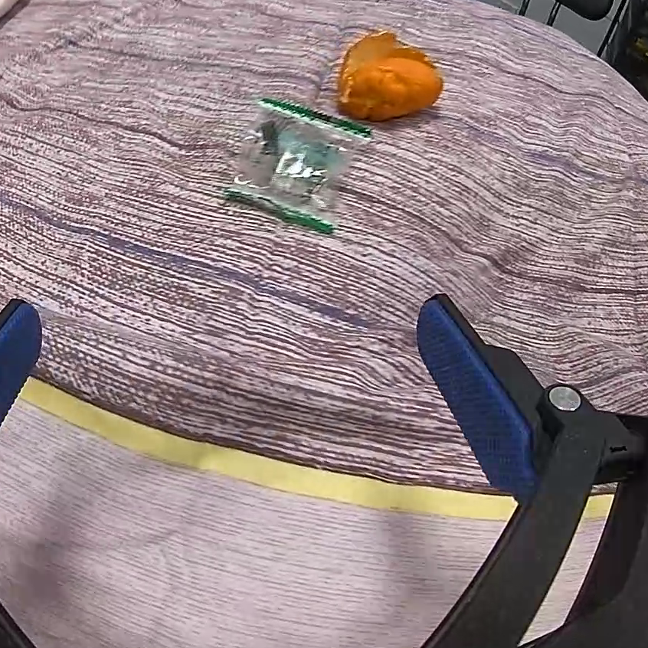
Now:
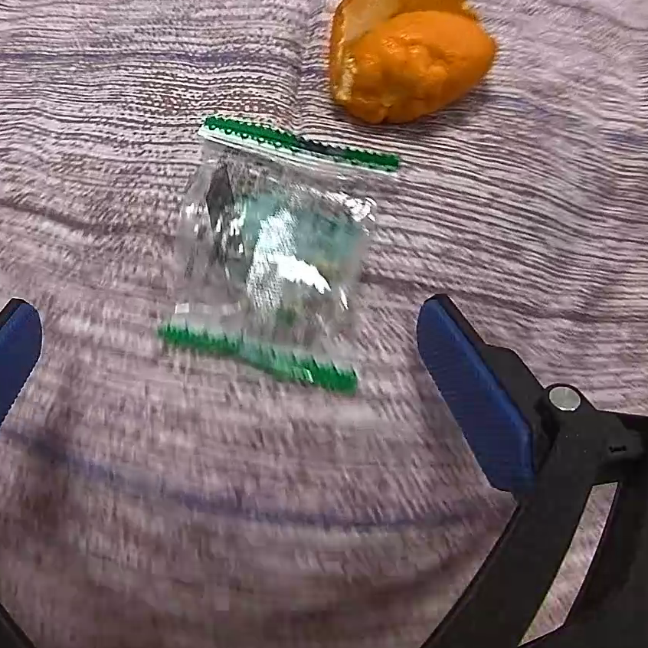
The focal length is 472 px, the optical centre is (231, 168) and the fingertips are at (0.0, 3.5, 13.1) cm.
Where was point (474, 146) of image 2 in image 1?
[422, 139]
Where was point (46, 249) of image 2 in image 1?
[154, 152]
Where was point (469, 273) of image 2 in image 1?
[411, 203]
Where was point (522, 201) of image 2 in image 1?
[452, 175]
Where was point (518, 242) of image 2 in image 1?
[447, 198]
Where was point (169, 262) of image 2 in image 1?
[233, 162]
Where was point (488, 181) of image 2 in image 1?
[428, 159]
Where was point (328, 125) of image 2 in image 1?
[334, 115]
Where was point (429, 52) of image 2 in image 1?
[396, 76]
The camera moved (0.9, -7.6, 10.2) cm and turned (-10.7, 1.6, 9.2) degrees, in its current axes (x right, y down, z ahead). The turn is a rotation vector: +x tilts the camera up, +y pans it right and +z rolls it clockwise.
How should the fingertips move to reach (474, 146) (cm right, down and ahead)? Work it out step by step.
Match in image 1: (422, 139)
Lens distortion: large, but it has little effect on this depth
Without the rotation = (422, 139) rotated by (10.7, -1.6, -9.2) degrees = (399, 19)
Parallax in y = 19 - 146 = -127 px
Pixels from centre = 19 - 168 = -149 px
Depth = (focal length · move down - pixels from centre · move ahead) / parallax = (472 · (-7.6) - (-149) · 10.2) / (-127) = (-3587.2 - (-1519.8)) / (-127) = -2067.4 / (-127) = 16.3 cm
Right of the camera ≈ 9.3 cm
Down from the camera ≈ -0.8 cm
Offset = (right, down, depth) - fingertips = (9.3, -0.8, 16.3) - (0.0, 3.5, 13.1) = (9.3, -4.3, 3.2) cm
Between the fingers? no
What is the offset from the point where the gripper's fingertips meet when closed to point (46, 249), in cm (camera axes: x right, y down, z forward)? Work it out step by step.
Match in image 1: (154, 152)
Lens distortion: large, but it has little effect on this depth
Without the rotation = (154, 152) rotated by (10.7, -1.6, -9.2) degrees = (130, 76)
Parallax in y = 76 - 249 = -173 px
Pixels from centre = 76 - 168 = -92 px
Depth = (focal length · move down - pixels from centre · move ahead) / parallax = (472 · (-7.6) - (-92) · 10.2) / (-173) = (-3587.2 - (-938.4)) / (-173) = -2648.8 / (-173) = 15.3 cm
Right of the camera ≈ -6.4 cm
Down from the camera ≈ 2.8 cm
Offset = (right, down, depth) - fingertips = (-6.4, 2.8, 15.3) - (0.0, 3.5, 13.1) = (-6.4, -0.7, 2.2) cm
Between the fingers? no
